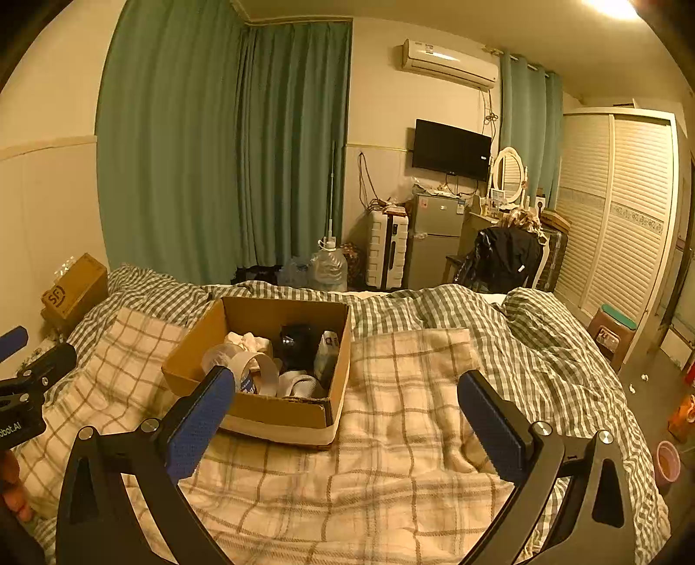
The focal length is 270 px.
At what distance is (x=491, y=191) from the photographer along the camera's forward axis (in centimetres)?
202.9

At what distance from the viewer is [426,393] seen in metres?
0.36

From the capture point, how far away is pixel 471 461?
0.26m

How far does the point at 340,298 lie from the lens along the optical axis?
0.62 m

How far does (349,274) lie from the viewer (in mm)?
2183

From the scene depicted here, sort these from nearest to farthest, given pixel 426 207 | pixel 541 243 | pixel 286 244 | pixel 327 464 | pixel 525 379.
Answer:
pixel 327 464, pixel 525 379, pixel 541 243, pixel 426 207, pixel 286 244

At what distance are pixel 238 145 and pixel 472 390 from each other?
2.31 metres

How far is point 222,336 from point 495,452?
16.92 inches

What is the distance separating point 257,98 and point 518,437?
240.0 cm

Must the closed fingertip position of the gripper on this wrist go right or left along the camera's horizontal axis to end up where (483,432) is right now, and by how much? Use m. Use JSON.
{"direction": "right", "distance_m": 0.050}

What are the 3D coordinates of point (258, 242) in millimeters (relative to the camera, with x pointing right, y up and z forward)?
(-789, 437, 2286)

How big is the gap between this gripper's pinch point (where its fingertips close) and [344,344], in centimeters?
21.5

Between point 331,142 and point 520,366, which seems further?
point 331,142

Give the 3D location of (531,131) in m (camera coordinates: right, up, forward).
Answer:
(1.776, 1.541, 1.777)

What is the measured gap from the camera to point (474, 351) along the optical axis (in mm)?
385

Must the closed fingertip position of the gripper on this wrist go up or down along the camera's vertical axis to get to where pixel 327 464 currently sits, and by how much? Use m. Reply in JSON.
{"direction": "down", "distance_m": 0.169}

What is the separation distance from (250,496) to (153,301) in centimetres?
47.9

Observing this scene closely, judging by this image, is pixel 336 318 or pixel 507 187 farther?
pixel 507 187

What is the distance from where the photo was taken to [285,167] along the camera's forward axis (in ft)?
6.50

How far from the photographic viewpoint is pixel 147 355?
1.268 feet

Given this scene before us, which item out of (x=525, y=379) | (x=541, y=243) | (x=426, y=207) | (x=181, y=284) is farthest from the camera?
(x=426, y=207)

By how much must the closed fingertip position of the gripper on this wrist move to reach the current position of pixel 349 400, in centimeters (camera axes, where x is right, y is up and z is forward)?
(0.4, -11.7, 22.7)

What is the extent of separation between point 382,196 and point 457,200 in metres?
0.64

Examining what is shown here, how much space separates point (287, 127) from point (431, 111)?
1.22m

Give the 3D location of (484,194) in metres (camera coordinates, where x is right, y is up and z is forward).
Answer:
(1.271, 0.891, 2.116)

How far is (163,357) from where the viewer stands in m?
0.39

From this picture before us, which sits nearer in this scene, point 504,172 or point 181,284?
point 181,284
